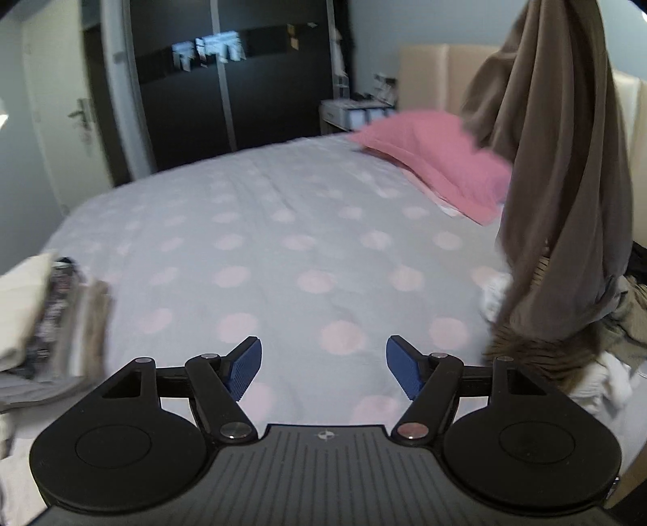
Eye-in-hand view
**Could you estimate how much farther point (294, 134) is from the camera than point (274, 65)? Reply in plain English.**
Subtracting the depth of point (274, 65) from that of point (294, 134) gives 35 centimeters.

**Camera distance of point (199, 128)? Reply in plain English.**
Point (199, 128) has a depth from the camera of 194 centimeters.

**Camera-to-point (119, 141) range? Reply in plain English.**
Along the camera's viewing axis, point (119, 141) is 170 centimeters out.

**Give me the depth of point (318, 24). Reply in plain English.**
Point (318, 24) lies at roughly 175 centimeters from the camera.

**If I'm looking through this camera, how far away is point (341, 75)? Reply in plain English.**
The range from the camera to point (341, 75) is 204 centimeters.

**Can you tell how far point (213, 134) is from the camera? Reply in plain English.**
The estimated depth of point (213, 134) from the camera is 200 centimeters.

